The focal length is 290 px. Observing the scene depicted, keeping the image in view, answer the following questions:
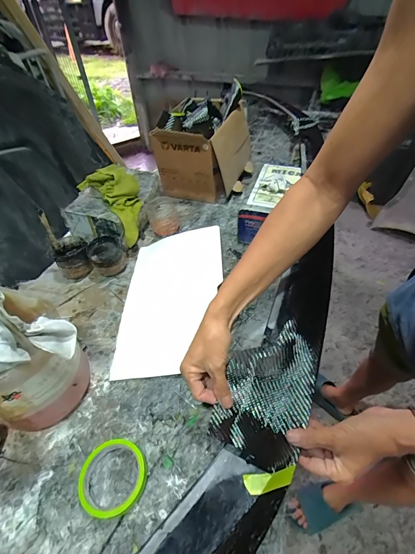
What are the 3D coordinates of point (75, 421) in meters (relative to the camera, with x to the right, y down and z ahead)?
(-0.225, 0.245, 0.485)

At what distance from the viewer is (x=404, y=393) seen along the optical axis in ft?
3.940

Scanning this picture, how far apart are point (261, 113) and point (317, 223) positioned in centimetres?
116.2

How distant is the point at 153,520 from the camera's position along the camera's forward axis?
38.4cm

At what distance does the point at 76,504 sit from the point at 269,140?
1235mm

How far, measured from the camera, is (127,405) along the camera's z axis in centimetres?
49.5

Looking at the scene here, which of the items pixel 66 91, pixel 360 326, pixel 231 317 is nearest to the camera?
pixel 231 317

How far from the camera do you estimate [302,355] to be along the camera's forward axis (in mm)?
429

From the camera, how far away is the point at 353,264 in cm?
180.1

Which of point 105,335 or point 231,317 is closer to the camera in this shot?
point 231,317

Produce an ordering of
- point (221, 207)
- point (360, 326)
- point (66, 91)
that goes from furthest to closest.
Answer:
point (66, 91)
point (360, 326)
point (221, 207)

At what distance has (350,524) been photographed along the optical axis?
92.2 centimetres

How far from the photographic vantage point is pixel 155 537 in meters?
0.285

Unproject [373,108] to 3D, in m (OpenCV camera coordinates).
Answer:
(0.164, -0.167, 0.283)

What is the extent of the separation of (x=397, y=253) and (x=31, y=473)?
2122mm

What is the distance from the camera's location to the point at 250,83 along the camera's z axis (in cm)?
227.6

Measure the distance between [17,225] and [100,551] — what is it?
53.84 inches

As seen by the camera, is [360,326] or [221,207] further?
[360,326]

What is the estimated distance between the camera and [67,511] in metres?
0.398

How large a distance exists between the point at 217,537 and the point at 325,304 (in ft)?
1.181

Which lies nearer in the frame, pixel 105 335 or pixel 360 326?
pixel 105 335

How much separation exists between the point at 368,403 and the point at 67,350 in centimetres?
131.1

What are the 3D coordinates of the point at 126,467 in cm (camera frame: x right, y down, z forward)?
(-12.2, 28.8, 43.2)
